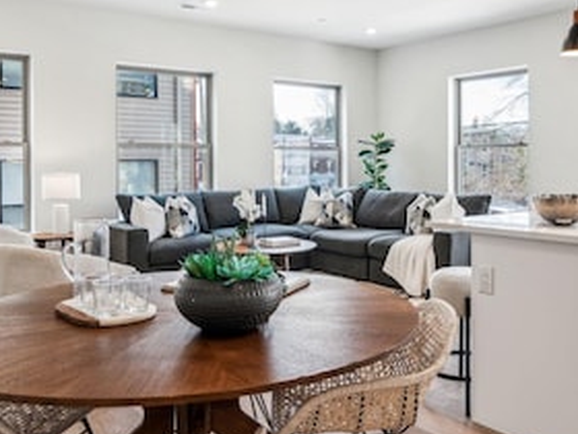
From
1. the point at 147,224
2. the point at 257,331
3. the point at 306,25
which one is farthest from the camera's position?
the point at 306,25

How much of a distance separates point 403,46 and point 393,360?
249 inches

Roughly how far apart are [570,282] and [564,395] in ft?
1.44

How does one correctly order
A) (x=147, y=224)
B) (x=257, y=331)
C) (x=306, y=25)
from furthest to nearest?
(x=306, y=25)
(x=147, y=224)
(x=257, y=331)

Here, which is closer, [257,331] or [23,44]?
[257,331]

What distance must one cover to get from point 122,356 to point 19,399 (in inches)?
10.5

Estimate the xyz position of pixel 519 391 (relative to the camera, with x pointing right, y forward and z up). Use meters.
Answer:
(0.94, 2.59, -0.70)

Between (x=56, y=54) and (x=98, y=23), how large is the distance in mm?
494

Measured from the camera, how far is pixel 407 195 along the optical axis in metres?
6.13

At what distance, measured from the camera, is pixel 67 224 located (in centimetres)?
578

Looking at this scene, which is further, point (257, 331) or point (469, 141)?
point (469, 141)

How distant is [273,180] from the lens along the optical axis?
24.3 feet

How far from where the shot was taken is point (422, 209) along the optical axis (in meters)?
5.63

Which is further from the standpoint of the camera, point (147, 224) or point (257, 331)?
point (147, 224)

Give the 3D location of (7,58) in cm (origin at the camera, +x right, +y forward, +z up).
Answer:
(-245, 596, 141)

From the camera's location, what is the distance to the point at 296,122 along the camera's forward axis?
7662mm

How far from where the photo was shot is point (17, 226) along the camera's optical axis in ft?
20.2

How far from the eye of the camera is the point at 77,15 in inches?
241

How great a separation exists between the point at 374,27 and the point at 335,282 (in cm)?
511

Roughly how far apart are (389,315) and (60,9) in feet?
17.3

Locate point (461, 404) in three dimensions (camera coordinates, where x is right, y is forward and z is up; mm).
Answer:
(826, 3077, -882)

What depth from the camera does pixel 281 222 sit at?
22.2 ft

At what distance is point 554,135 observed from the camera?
6056mm
